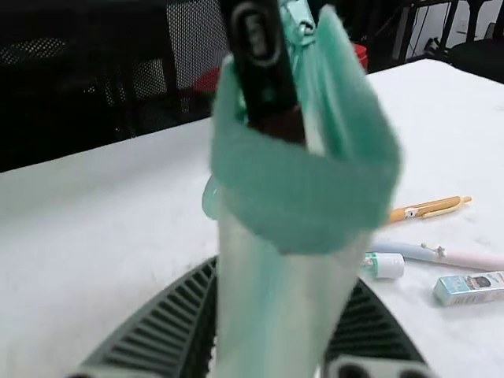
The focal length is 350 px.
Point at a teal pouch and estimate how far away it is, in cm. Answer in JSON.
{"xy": [308, 197], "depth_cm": 7.0}
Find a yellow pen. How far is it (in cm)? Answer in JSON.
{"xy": [429, 207], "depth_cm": 33.5}
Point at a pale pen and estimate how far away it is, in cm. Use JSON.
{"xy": [449, 256], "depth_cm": 29.6}
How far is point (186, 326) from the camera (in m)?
0.10
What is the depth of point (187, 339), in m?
0.09
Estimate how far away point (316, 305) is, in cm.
8.4
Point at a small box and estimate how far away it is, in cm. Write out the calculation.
Position in the image: (471, 287)
Edges: (467, 274), (470, 303)
Size in the image = √((470 - 467)² + (303 - 274)²) = 29 px
Physical size ≈ 2.1 cm
Distance from the camera = focal length · physical size / size in the image = 350 · 2.1 / 29 = 25.3 cm
